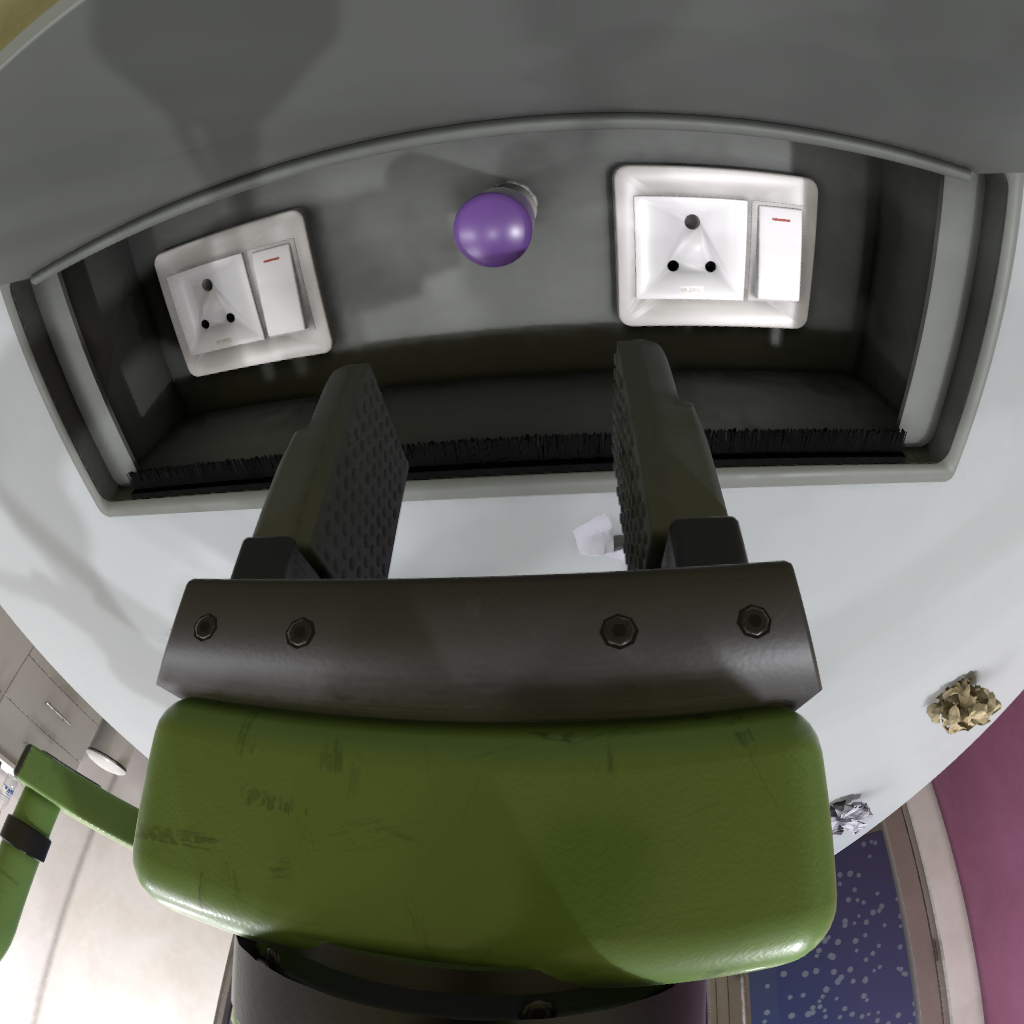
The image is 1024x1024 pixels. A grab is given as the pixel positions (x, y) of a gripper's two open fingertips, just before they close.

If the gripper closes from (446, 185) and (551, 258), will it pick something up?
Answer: Yes

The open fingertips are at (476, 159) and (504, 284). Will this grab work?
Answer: Yes

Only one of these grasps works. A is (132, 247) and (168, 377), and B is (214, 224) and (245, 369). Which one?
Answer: B

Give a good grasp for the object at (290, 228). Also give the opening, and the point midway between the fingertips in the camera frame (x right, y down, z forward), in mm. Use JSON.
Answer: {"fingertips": [[222, 222], [263, 367]], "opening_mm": 90, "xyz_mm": [-151, -120, 248]}

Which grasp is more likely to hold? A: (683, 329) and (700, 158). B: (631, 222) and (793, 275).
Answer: A

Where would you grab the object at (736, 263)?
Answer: [[713, 330], [717, 159]]

